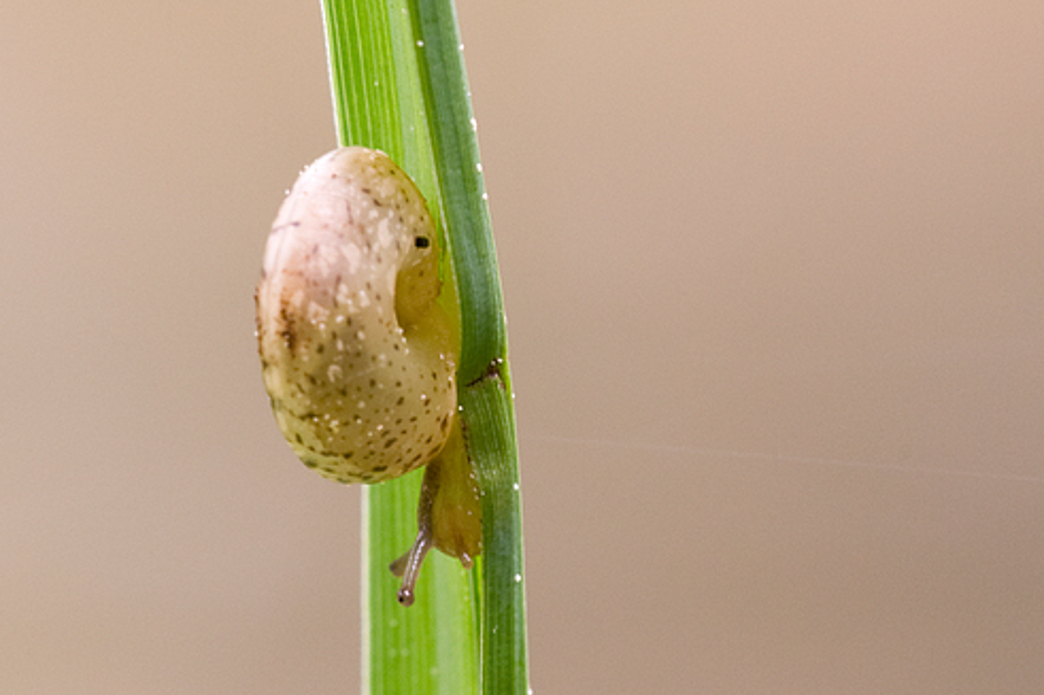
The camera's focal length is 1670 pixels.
Prompt: I'm about to grab the spiral snail shell at [368, 343]. How wide is it? (in centimeters)
Response: 0.4 centimetres

Prompt: How far does the green grass blade at [453, 613] sit from the spiral snail shell at [368, 343]? (in centimeters)
Response: 0.8 centimetres

